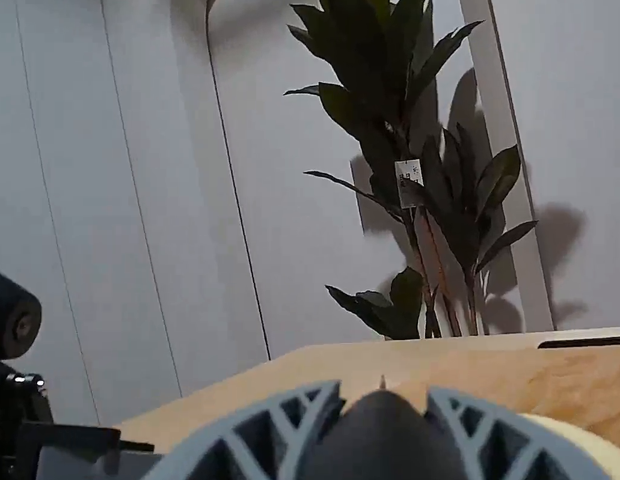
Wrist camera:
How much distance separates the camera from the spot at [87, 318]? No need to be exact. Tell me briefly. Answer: Looks like 8ft.
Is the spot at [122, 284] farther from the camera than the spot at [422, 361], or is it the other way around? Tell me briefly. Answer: That would be the spot at [122, 284].
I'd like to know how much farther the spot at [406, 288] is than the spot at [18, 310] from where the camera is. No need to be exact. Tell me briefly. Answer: Looks like 4ft.
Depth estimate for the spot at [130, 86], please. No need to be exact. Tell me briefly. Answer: 9ft, roughly.
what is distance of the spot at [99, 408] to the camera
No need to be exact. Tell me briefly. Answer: Maybe 8ft.
